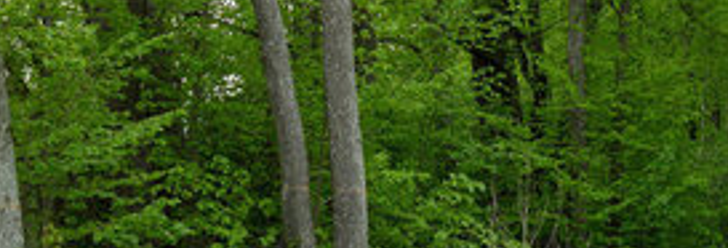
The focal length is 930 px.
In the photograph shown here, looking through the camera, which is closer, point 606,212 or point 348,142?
point 348,142

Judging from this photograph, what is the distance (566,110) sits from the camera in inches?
523

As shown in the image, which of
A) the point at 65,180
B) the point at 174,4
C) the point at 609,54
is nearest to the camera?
the point at 65,180

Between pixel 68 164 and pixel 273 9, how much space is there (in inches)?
98.1

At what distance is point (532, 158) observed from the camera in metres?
12.3

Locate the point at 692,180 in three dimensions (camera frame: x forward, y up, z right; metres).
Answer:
(12.68, -0.79, 4.62)

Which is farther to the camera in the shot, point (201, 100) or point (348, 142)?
point (201, 100)

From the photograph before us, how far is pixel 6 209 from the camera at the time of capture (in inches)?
294

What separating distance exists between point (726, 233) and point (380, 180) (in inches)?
278

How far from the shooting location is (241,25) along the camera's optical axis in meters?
11.4

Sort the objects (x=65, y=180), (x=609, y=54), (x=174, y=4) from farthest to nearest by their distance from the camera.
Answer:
(x=609, y=54), (x=174, y=4), (x=65, y=180)

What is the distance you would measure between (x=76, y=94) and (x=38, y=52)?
1.47 metres

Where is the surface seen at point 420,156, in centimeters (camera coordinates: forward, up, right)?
(1250, -43, 76)

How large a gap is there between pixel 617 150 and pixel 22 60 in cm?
864

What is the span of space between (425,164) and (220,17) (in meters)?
3.24

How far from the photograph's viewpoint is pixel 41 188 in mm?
9489

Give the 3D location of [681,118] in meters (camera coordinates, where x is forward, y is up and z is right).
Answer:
(13.69, 0.09, 4.82)

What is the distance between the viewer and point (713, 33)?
659 inches

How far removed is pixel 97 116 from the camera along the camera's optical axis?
361 inches

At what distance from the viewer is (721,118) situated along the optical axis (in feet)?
52.4

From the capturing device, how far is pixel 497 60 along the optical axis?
13.8 m

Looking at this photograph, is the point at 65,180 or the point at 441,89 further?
the point at 441,89

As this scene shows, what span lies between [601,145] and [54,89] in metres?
7.69
